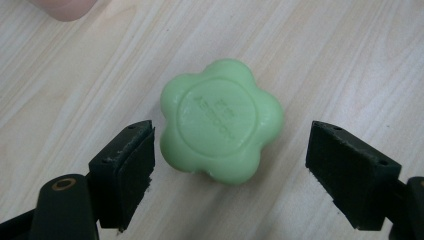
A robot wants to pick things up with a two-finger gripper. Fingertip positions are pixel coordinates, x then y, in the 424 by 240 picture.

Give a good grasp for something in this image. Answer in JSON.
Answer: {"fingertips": [[151, 138], [291, 111]]}

